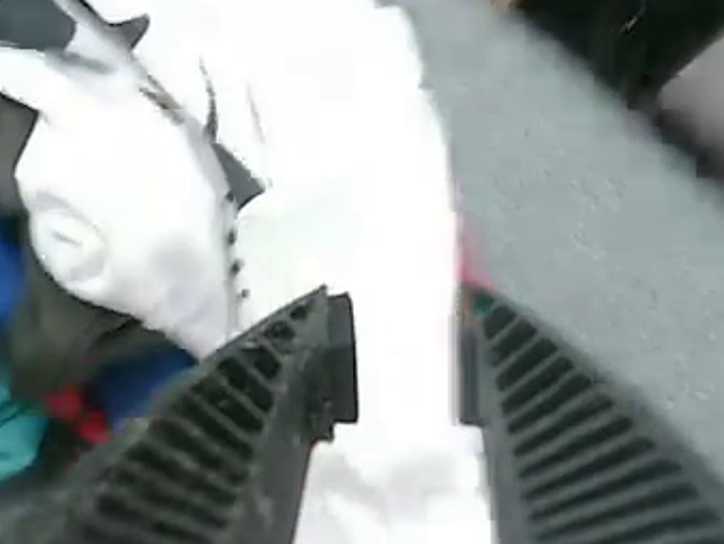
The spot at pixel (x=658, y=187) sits 0.463 meters from the camera.
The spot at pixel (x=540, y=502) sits 0.093 meters from the camera.
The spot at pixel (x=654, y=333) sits 0.414 meters from the camera.
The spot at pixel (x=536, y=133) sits 0.439 meters from the camera.
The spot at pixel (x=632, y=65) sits 1.393 meters from the camera.
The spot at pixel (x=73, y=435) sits 0.276 meters from the camera.
